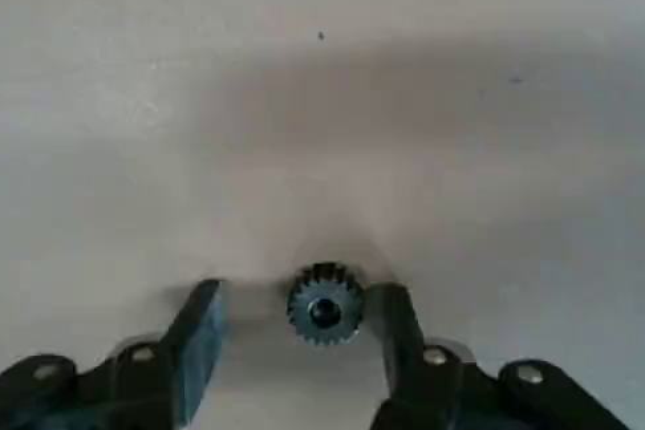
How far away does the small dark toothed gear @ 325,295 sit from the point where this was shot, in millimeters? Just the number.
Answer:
145
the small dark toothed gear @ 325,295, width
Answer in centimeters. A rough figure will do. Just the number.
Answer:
2
